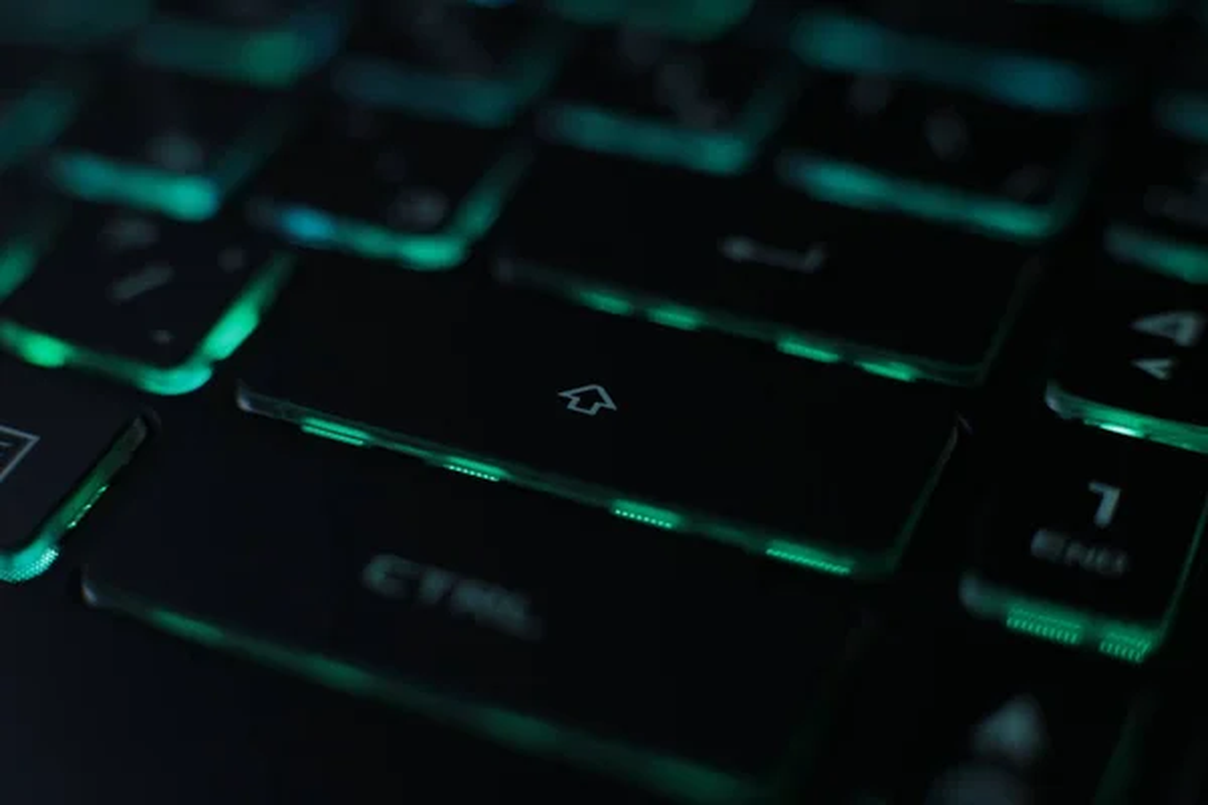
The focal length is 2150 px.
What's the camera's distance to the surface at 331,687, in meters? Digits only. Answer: 0.122
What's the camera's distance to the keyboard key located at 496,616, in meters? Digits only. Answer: 0.122
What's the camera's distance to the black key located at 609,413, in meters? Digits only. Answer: 0.130
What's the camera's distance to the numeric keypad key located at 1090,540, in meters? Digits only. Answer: 0.120
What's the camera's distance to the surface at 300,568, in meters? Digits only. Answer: 0.125
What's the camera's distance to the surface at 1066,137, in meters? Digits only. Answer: 0.146
